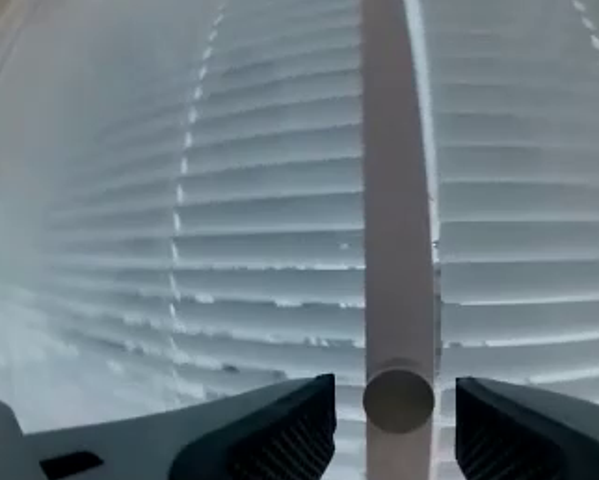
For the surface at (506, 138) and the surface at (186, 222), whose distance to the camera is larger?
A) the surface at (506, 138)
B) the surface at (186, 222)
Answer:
B
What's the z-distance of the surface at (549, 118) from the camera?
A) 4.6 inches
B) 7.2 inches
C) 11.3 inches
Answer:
A
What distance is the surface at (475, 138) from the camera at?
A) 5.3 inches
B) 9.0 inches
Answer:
A
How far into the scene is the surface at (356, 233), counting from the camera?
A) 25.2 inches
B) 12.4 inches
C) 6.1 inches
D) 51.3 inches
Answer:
C
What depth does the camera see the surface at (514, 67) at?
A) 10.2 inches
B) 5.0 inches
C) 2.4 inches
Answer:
B
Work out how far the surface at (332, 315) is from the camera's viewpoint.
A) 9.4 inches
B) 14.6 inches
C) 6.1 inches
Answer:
C
